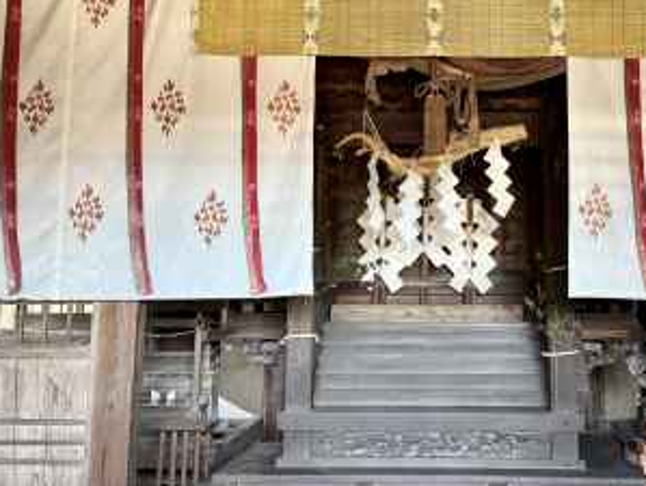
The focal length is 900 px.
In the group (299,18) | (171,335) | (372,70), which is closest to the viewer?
(299,18)

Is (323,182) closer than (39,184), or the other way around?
(39,184)

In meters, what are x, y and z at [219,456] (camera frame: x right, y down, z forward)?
(-0.58, 1.23, 5.47)

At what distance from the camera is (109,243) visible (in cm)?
400

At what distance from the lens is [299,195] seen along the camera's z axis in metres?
3.95

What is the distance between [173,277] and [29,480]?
1078mm

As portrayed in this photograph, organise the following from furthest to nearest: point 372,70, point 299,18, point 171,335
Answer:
point 171,335, point 372,70, point 299,18

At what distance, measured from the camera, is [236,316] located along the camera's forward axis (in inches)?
252

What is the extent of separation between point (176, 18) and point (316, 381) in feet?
8.66

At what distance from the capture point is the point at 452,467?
16.2 feet

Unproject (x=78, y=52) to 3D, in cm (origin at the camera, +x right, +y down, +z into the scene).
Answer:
(-106, -84, 405)

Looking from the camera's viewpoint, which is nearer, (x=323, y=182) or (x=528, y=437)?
(x=528, y=437)

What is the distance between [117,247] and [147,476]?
6.51ft

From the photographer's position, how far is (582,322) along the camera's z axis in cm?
625

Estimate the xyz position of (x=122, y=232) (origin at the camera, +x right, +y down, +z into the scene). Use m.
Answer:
(-0.85, -0.05, 4.00)

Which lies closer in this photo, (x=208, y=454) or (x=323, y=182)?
(x=208, y=454)

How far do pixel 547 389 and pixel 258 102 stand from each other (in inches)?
102

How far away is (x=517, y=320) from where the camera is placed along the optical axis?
6841mm

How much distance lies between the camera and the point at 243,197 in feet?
13.0

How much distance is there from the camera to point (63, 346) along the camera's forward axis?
4.19 m

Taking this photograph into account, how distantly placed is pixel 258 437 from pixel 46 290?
8.96ft

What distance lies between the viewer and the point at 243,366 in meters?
7.11

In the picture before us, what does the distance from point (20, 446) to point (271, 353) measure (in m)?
2.36
